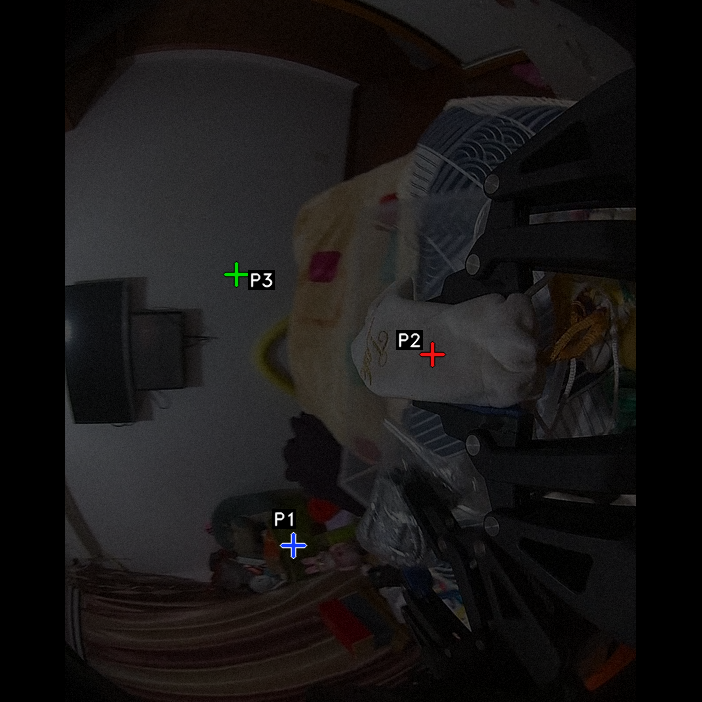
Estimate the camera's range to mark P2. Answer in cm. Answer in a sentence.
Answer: That's 9.3 centimetres.
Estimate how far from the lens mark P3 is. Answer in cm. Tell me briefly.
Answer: 130.1 centimetres.
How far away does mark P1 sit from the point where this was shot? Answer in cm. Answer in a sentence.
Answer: It's about 122.3 centimetres away.
